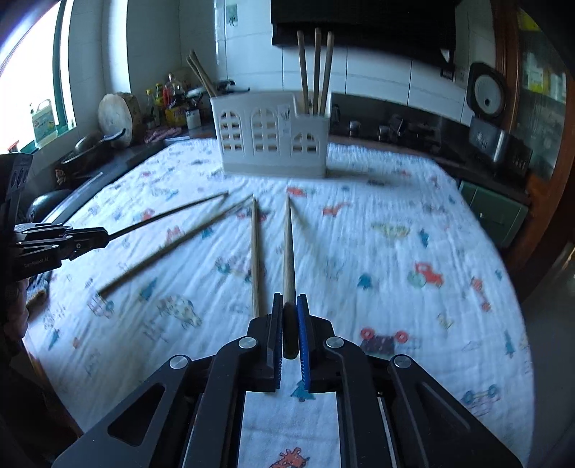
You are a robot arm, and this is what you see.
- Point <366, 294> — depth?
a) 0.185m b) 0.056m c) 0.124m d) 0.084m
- a
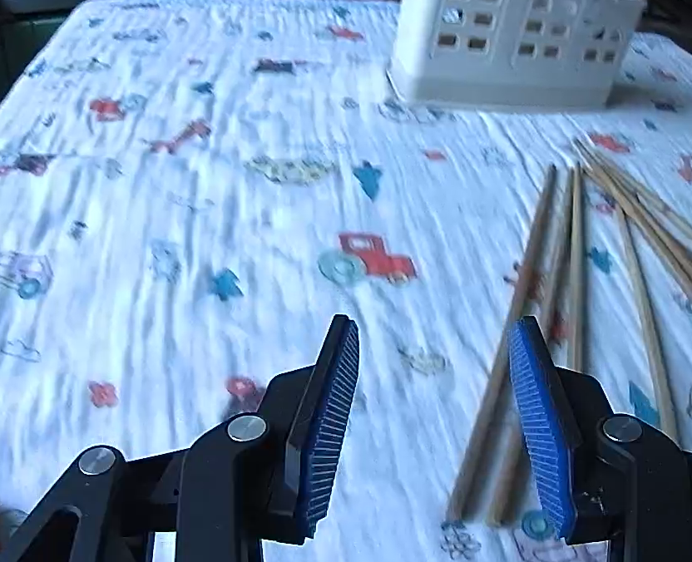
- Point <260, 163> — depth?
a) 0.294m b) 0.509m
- a
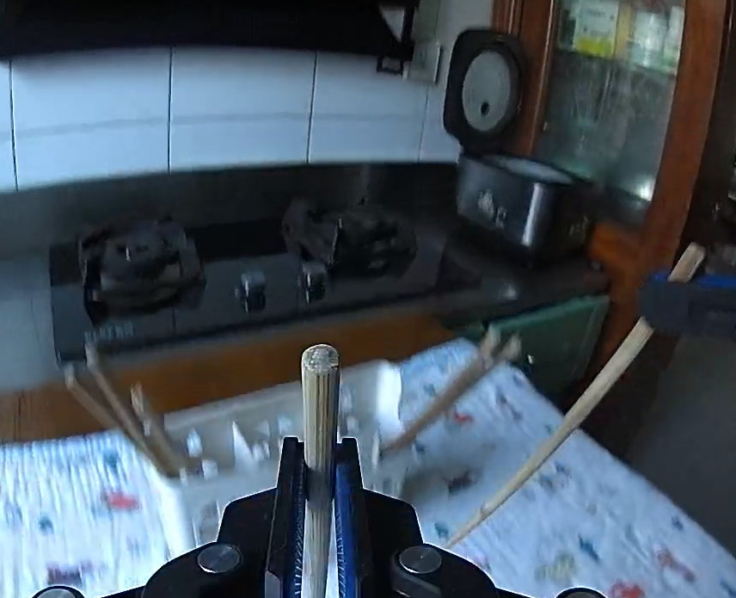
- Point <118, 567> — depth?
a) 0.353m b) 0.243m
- a
